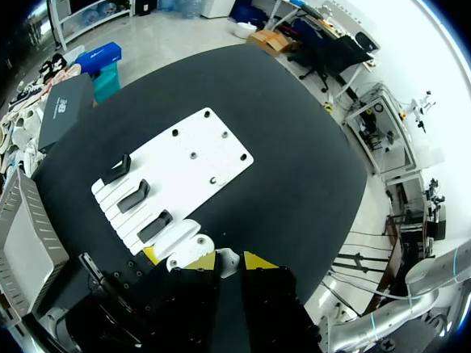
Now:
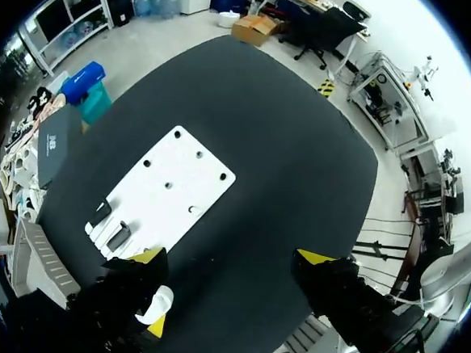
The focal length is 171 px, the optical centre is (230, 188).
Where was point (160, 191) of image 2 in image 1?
[184, 159]
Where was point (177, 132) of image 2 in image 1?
[207, 112]
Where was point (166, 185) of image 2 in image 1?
[192, 154]
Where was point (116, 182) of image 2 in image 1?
[141, 144]
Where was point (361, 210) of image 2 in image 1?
[350, 215]
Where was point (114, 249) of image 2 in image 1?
[123, 211]
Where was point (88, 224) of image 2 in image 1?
[98, 181]
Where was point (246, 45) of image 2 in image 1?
[268, 55]
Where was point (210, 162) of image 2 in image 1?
[233, 143]
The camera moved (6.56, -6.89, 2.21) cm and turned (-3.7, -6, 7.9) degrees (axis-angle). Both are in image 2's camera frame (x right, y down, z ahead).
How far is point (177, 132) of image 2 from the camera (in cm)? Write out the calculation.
Match in image 1: (207, 112)
Lens distortion: too large to triangulate
Estimated depth ~ 30.2 cm
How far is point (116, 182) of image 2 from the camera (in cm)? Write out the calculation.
Match in image 1: (141, 144)
Lens distortion: too large to triangulate
Estimated depth ~ 28.6 cm
